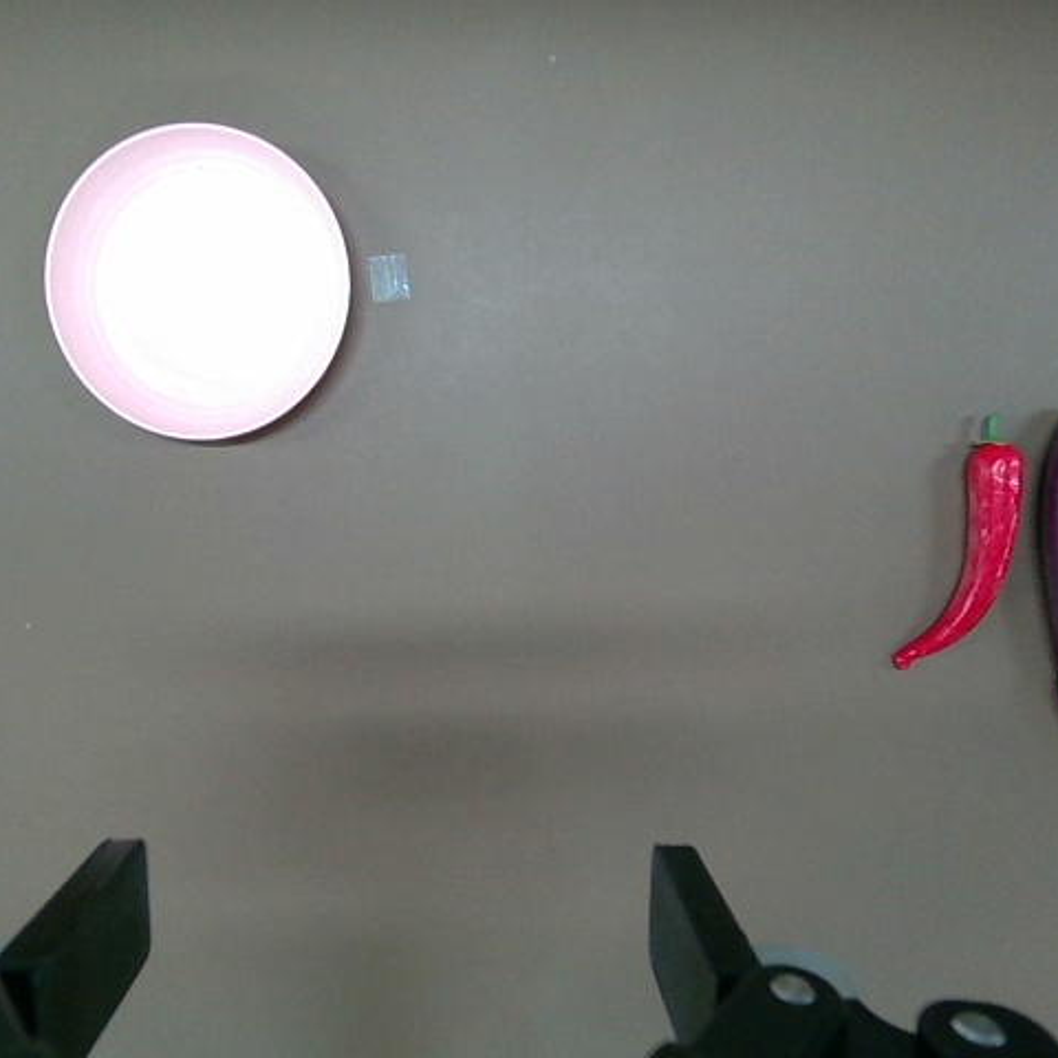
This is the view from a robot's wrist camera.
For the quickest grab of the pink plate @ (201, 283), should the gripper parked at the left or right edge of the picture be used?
Left
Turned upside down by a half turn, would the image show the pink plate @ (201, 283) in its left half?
No
